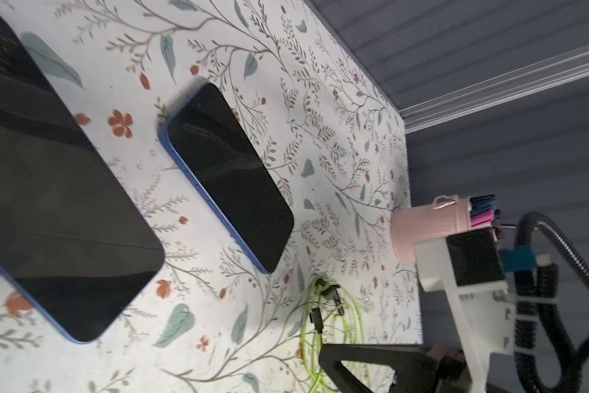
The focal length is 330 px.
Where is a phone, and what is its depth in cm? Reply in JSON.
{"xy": [205, 140], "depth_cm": 24.1}
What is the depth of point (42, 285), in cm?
15.7
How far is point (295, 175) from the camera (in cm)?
35.1
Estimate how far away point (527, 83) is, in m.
0.601
